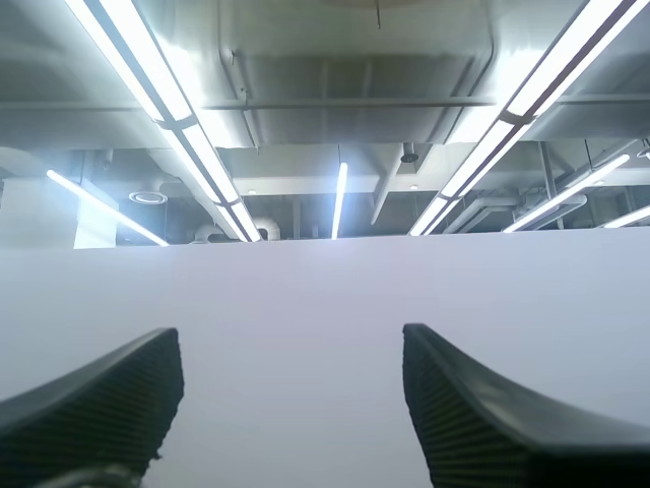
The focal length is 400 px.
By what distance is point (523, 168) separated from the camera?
152.91 inches

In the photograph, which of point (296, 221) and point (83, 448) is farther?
point (296, 221)

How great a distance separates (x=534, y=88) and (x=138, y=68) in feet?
6.110

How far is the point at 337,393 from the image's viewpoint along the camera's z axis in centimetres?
49.1

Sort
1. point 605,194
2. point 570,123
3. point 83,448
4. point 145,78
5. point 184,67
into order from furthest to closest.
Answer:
1. point 605,194
2. point 570,123
3. point 184,67
4. point 145,78
5. point 83,448

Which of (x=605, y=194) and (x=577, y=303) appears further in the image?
(x=605, y=194)

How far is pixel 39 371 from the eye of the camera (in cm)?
51.1

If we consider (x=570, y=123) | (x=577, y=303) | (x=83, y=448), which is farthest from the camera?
(x=570, y=123)

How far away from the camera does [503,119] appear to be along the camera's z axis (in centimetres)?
217.7

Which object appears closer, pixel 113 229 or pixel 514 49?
pixel 514 49

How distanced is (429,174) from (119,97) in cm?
274.1

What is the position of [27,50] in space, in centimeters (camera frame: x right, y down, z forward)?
(-162.1, -102.7, 208.7)

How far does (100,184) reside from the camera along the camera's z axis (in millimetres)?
3395

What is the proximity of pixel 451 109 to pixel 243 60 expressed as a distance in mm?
1209

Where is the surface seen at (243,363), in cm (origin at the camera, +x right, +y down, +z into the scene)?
(-11.5, 15.6, 51.2)

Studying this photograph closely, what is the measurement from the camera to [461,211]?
4.781 meters

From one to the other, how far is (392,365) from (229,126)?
96.62 inches

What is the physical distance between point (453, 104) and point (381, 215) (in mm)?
2827

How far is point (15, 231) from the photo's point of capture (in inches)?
112.87

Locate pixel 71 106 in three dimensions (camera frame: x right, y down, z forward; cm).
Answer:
(-165.5, -86.9, 248.2)

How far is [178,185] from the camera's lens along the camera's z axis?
360.9cm

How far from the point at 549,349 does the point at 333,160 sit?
3.055 metres

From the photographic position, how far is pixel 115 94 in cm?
238.0
